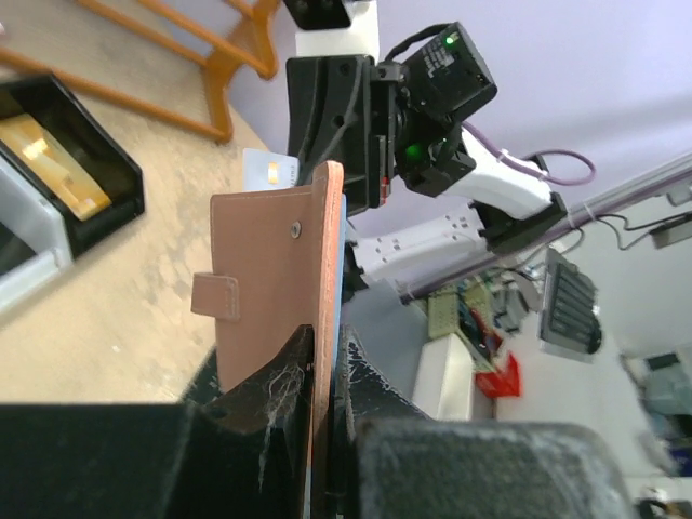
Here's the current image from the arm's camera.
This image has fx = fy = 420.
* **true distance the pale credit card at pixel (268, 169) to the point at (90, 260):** 37cm
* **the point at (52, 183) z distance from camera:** 47cm
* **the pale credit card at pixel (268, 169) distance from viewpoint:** 24cm
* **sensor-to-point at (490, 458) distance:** 3cm
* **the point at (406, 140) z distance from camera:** 37cm
